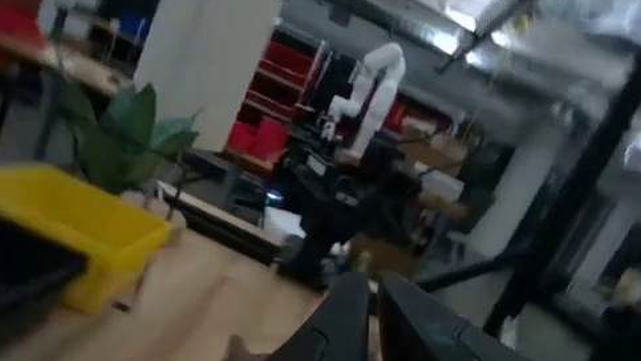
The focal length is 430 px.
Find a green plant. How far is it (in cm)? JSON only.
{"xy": [124, 142], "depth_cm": 46.2}
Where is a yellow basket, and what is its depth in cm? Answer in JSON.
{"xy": [32, 194], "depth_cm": 42.6}
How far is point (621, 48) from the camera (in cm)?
401.8
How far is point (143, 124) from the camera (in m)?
0.472
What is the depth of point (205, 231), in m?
0.811
